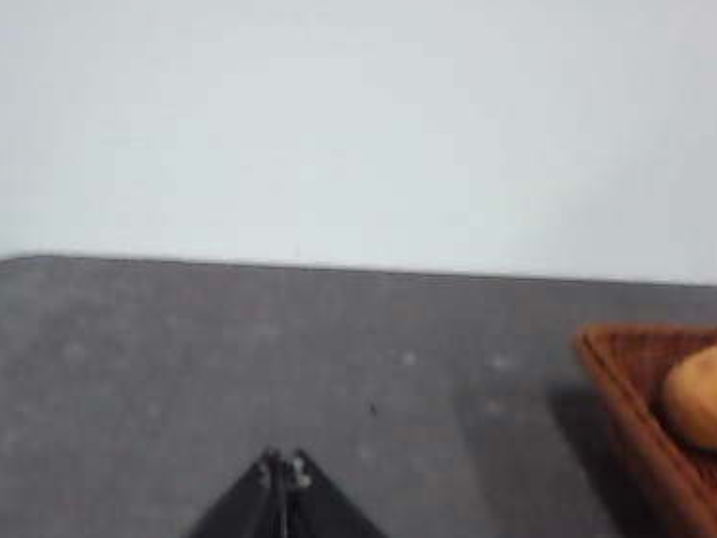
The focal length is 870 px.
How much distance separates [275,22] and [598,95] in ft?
0.892

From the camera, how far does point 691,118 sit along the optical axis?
2.490 feet

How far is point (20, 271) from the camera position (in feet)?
2.410

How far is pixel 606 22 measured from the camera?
0.729 meters

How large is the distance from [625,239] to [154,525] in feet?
1.735

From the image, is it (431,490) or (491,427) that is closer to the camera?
(431,490)

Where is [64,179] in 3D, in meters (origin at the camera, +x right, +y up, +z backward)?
(-0.254, 0.078, -0.740)

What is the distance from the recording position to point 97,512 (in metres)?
0.414

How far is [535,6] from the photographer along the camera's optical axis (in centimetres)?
72.2

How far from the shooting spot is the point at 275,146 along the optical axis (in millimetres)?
743

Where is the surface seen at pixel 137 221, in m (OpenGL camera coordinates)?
(-0.194, 0.042, -0.757)

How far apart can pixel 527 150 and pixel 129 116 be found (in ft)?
1.106

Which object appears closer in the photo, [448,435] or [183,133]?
[448,435]

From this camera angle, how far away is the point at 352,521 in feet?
0.344

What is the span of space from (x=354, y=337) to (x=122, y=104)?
28.3 cm

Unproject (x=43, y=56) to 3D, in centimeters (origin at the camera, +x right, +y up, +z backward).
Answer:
(-25.9, 17.5, -70.9)

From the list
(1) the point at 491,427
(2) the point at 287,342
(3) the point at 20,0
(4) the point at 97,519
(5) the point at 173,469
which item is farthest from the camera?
(3) the point at 20,0

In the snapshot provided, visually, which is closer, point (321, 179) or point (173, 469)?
point (173, 469)

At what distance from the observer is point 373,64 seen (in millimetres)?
728

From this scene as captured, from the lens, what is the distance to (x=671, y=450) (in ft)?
1.282

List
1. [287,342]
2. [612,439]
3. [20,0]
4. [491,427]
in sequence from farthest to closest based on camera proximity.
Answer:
[20,0] > [287,342] > [491,427] > [612,439]

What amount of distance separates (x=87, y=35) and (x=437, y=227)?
0.336 meters

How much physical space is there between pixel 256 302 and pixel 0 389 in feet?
0.745
